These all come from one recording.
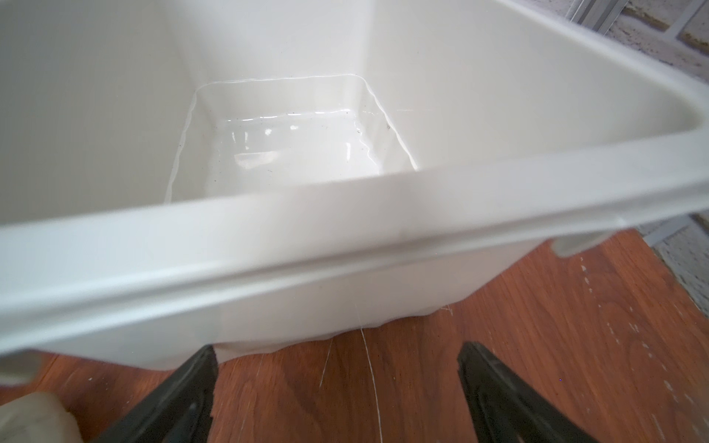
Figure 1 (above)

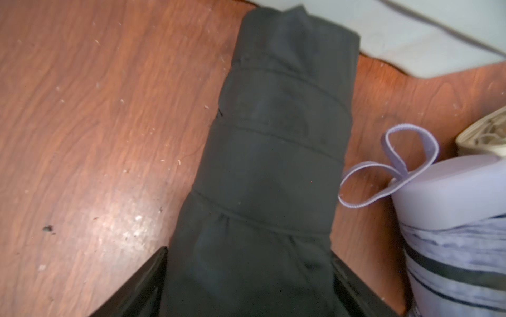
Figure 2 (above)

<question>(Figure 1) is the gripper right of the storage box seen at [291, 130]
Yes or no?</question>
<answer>yes</answer>
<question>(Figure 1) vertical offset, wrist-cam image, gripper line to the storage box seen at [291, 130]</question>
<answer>That's 4.6cm up, gripper frame.</answer>
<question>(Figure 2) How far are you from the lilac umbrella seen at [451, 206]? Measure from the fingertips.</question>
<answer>Approximately 10.9cm.</answer>
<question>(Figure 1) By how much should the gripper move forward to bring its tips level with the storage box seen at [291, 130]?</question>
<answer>About 22.7cm.</answer>
